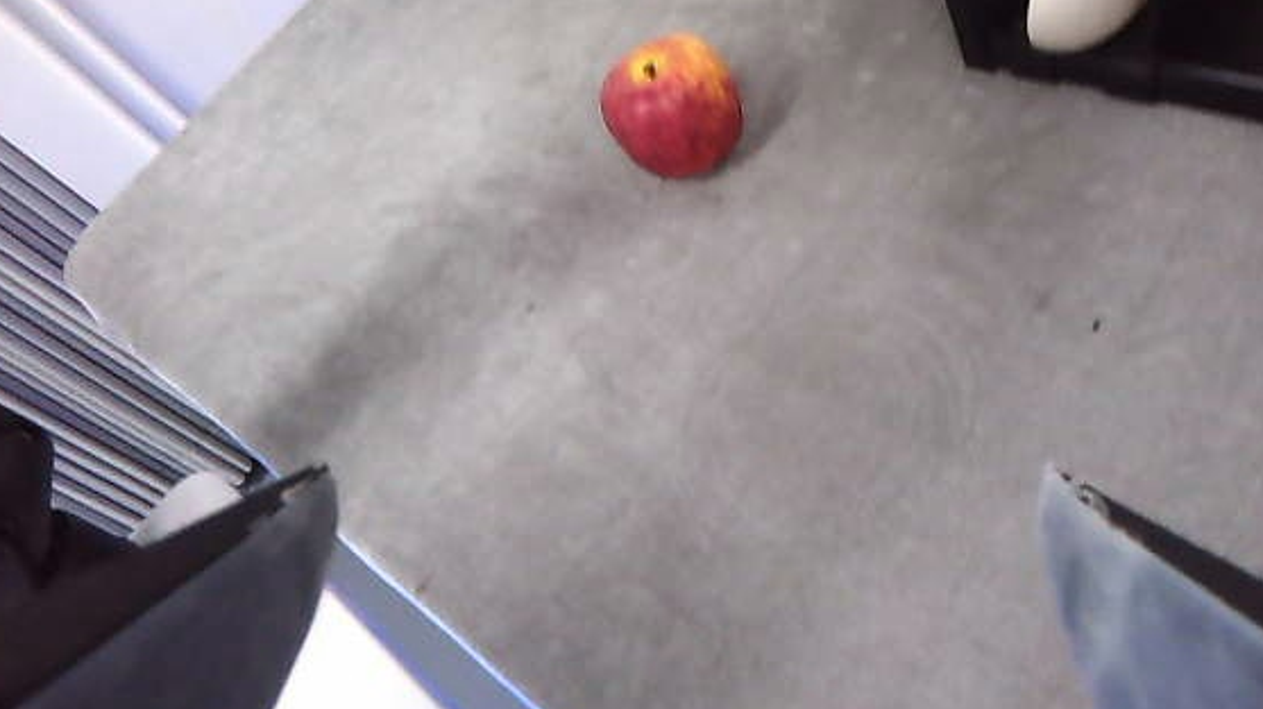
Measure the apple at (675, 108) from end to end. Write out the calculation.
Real size ≈ 7.6 cm
Edges: (635, 49), (713, 165)
Size in the image = √((713 − 635)² + (165 − 49)²) = 140 px
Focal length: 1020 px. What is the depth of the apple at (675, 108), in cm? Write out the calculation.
Depth = focal length × real size ÷ size in the image = 1020 × 7.6 ÷ 140 = 55.4 cm
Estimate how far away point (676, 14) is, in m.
0.67
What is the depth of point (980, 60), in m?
0.52
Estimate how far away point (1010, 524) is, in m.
0.39
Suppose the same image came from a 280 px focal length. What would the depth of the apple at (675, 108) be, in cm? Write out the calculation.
Depth = focal length × real size ÷ size in the image = 280 × 7.6 ÷ 140 = 15.2 cm
